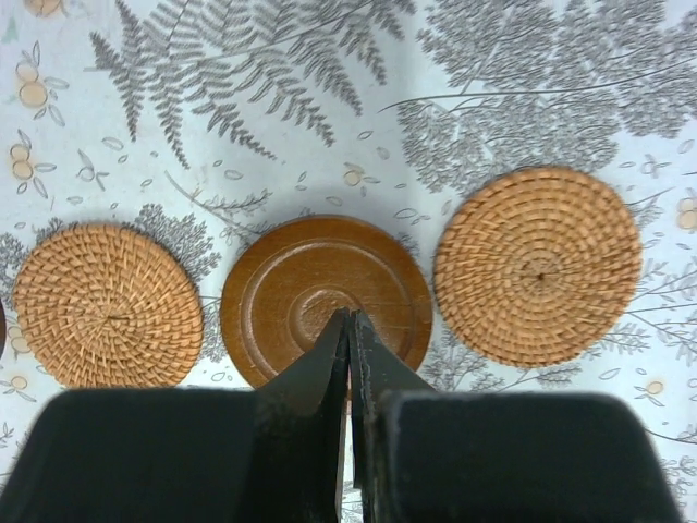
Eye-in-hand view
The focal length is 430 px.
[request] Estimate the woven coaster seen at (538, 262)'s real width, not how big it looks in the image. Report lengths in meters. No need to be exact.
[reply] 0.11m
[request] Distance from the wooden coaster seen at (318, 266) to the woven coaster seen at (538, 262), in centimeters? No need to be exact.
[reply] 11cm
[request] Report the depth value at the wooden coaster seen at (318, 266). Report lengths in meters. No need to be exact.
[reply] 0.21m
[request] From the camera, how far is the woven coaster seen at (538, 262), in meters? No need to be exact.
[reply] 0.22m
